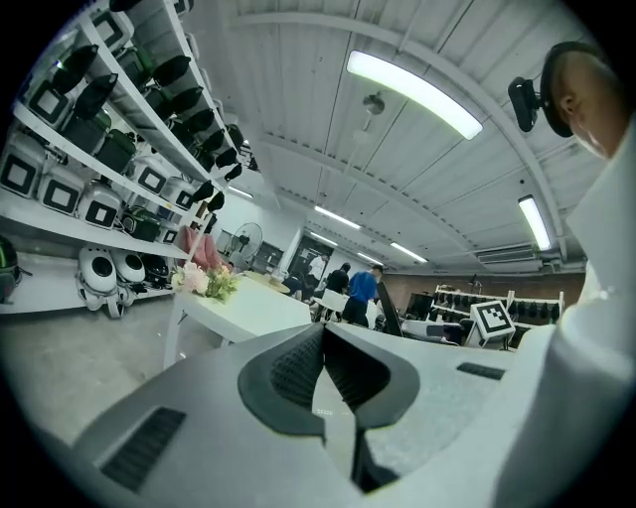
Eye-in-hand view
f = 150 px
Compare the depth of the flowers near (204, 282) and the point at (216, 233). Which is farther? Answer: The point at (216, 233).
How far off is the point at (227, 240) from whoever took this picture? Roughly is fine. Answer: 4.7 m.
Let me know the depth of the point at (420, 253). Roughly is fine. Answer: 4.0 m.
